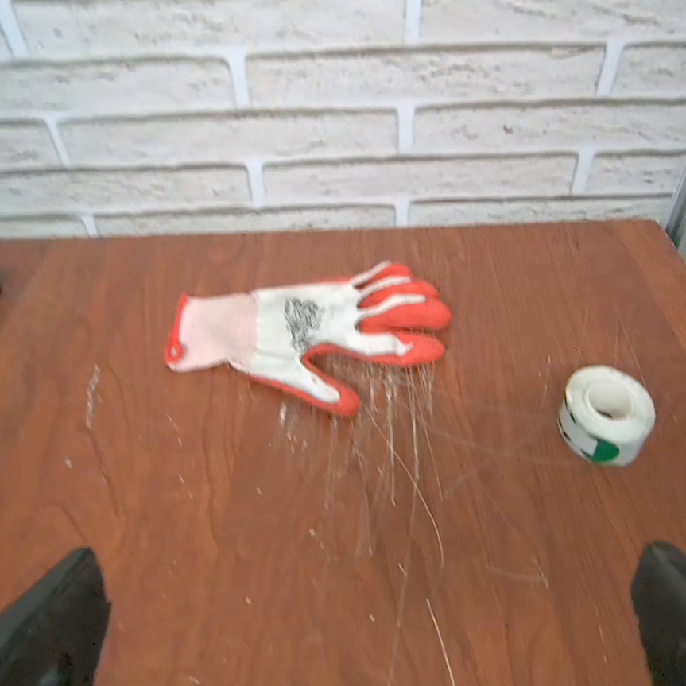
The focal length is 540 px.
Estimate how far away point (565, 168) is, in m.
0.508
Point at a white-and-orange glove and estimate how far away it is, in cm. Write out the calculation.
Pixel: (259, 331)
Opposite edges: (174, 371), (447, 325)
Apparent size = sqrt((447 - 174)**2 + (371 - 325)**2) = 277 px
Physical size ~ 21.0 cm
Distance from the camera = focal length * physical size / apparent size = 540 * 21.0 / 277 = 40.9 cm
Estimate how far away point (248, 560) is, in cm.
31.0
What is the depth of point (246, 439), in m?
0.365
